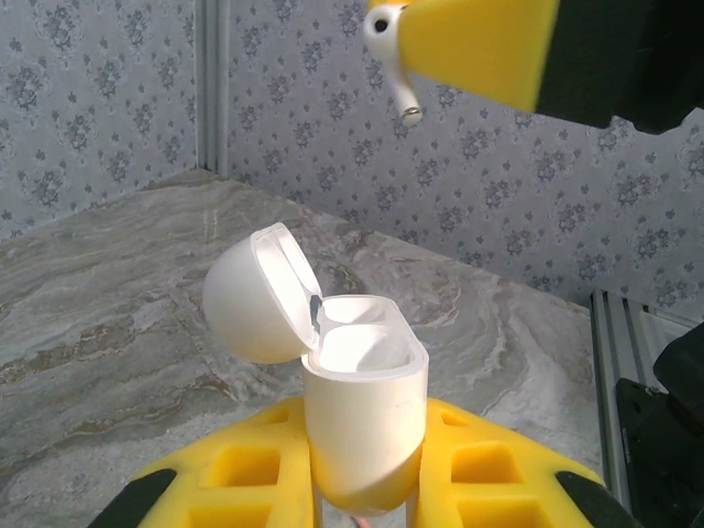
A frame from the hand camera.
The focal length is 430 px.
Q1. i need the depth for the charging case near (363, 402)
Measure in mm.
A1. 64

Q2. What's the as-the-crow-flies distance from the charging case near (363, 402) to the point at (80, 156) (mm)?
A2. 694

Q3. how far behind the point at (422, 52), depth-wise, is the point at (160, 385) (mm)?
A3. 275

Q4. depth check: the point at (223, 179) vs the point at (609, 385), which is farther
A4. point at (223, 179)

